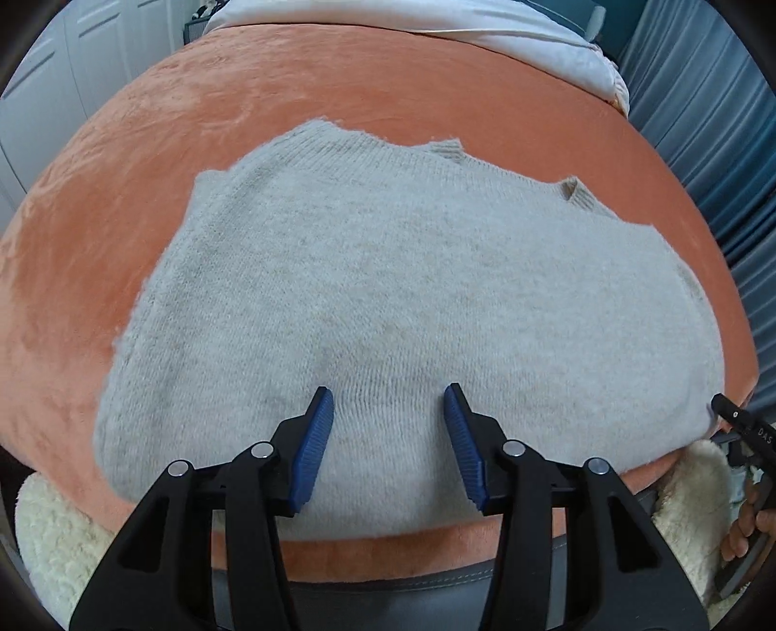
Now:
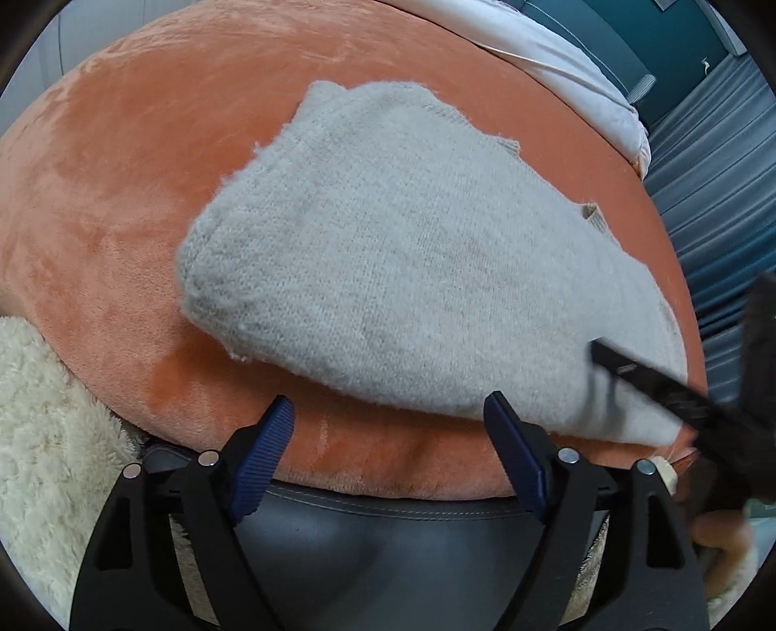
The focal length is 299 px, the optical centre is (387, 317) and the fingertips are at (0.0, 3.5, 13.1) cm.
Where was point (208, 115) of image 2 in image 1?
[116, 255]
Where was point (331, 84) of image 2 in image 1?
[212, 173]
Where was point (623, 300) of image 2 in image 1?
[625, 301]
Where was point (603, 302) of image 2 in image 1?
[595, 321]
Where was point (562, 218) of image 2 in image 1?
[523, 228]
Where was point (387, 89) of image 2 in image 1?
[264, 155]
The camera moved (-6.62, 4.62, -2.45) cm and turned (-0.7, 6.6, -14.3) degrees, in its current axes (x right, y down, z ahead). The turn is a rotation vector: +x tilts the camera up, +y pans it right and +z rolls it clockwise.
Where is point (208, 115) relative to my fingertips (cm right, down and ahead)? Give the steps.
Match in image 1: (116, 255)
Lens distortion: too large to triangulate
Depth by eye ≈ 14.4 cm
Right of the camera ≈ -12.5 cm
Down from the camera ≈ -14.0 cm
Offset = (right, down, depth) - fingertips = (-12.5, -14.0, 14.4) - (0.0, 3.5, 13.1) = (-12.5, -17.5, 1.3) cm
Is that point where the fingertips would close? no
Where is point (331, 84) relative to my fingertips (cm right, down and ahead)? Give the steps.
Match in image 1: (212, 173)
Lens distortion: too large to triangulate
Depth by eye ≈ 17.3 cm
Right of the camera ≈ -4.3 cm
Down from the camera ≈ -17.7 cm
Offset = (right, down, depth) - fingertips = (-4.3, -17.7, 17.3) - (0.0, 3.5, 13.1) = (-4.3, -21.2, 4.2) cm
Is that point where the fingertips would close? no
